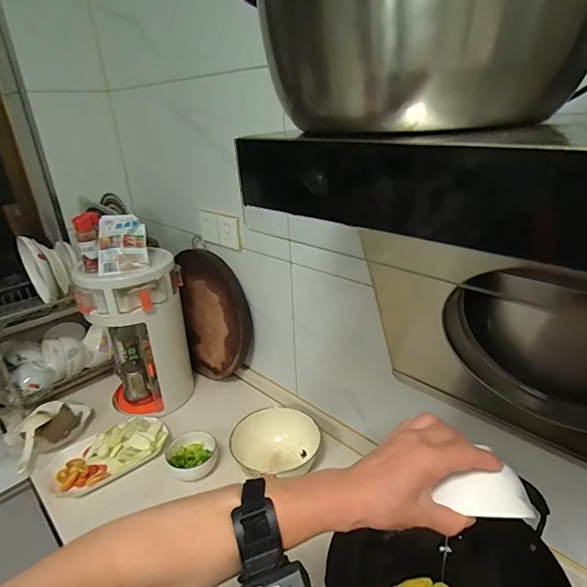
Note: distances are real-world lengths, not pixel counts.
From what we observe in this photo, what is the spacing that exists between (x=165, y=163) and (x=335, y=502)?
1384 millimetres

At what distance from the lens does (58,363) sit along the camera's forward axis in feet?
3.591

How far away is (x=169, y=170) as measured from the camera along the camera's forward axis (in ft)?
4.900

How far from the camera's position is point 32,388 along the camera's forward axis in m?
1.047

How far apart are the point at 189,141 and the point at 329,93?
4.220 feet

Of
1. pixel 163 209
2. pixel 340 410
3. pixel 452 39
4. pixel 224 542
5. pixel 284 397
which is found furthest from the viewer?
pixel 163 209

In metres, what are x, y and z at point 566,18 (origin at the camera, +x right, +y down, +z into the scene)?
(0.170, -0.171, 0.249)

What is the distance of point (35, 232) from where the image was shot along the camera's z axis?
4.051ft

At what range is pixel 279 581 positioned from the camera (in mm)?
312

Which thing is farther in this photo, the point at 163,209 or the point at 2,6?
the point at 163,209

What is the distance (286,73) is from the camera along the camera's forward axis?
31.5 cm

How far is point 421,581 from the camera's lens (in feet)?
2.044

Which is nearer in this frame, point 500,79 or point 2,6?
point 500,79

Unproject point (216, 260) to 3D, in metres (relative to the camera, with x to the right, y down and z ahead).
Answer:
(-0.213, -0.092, 1.105)

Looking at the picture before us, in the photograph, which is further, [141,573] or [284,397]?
[284,397]

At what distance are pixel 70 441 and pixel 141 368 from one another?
0.235 metres

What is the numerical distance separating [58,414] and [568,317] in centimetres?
118.1

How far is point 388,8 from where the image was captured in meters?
0.275

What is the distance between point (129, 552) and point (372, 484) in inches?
8.12

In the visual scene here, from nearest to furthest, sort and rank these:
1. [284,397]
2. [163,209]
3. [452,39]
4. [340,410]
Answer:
[452,39]
[340,410]
[284,397]
[163,209]

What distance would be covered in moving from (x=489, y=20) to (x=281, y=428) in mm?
873

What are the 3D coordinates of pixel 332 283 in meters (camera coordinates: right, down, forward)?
(0.088, -0.022, 0.898)

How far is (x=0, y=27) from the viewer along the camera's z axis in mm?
996
